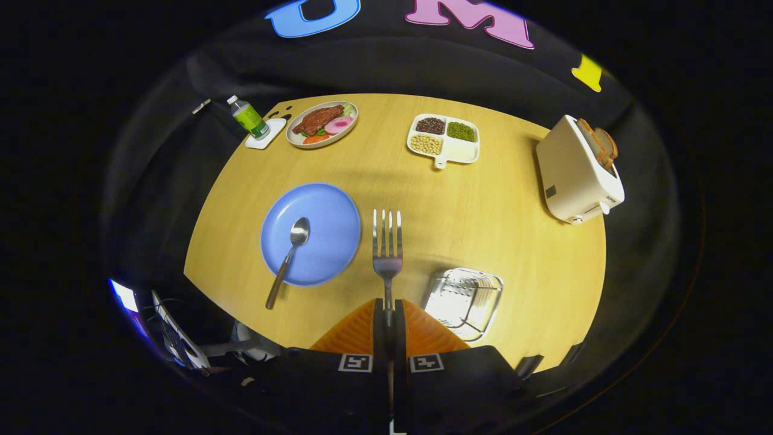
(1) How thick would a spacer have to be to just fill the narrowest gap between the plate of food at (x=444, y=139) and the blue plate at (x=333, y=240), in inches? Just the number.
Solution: 6.9
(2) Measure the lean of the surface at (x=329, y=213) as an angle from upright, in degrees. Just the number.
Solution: 82
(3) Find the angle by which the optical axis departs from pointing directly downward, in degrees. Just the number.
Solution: 23
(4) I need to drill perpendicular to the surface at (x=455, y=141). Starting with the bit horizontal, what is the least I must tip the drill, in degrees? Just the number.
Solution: 86
